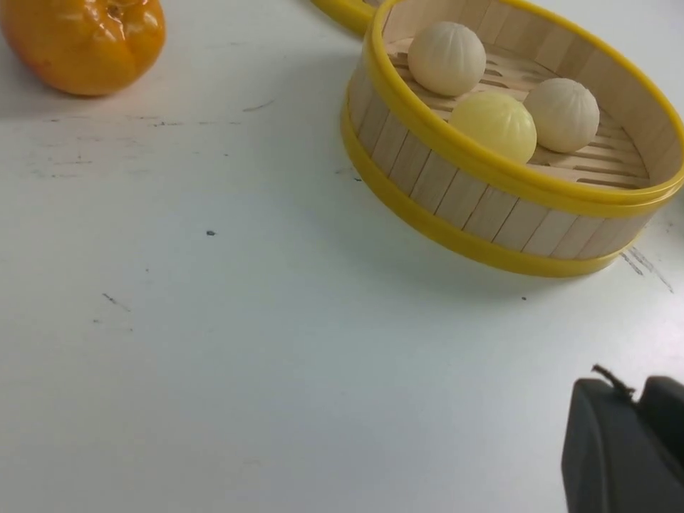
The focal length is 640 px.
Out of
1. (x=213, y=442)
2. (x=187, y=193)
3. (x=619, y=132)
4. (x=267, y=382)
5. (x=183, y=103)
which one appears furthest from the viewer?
(x=619, y=132)

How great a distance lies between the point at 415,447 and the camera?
281mm

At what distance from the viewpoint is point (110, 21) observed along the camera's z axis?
33.7 centimetres

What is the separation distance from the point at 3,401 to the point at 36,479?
0.113ft

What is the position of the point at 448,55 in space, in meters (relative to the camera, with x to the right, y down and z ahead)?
(0.068, -0.129, 0.413)

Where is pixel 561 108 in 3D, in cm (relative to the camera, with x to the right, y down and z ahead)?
(14.1, -9.5, 40.9)

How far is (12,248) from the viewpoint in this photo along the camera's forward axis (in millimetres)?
294

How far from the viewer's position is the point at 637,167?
1.454 ft

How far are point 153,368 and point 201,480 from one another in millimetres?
52

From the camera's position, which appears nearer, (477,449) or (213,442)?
(213,442)

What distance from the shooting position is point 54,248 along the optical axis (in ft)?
0.983

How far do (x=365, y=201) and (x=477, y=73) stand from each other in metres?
0.125

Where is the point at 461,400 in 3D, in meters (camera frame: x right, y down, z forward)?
(0.057, 0.069, 0.304)

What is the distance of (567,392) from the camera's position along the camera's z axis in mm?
326

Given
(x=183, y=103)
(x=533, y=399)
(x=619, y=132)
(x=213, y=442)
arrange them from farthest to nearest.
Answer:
(x=619, y=132) > (x=183, y=103) > (x=533, y=399) > (x=213, y=442)

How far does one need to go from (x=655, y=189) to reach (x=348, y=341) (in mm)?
200

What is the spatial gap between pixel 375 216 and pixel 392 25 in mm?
142

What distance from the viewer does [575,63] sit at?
1.597 ft

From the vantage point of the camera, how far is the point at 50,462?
238 mm

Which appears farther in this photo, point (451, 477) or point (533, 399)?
point (533, 399)

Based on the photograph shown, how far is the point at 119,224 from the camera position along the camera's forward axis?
319 mm

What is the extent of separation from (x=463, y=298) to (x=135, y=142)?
7.83 inches

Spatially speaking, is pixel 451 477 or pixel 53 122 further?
pixel 53 122
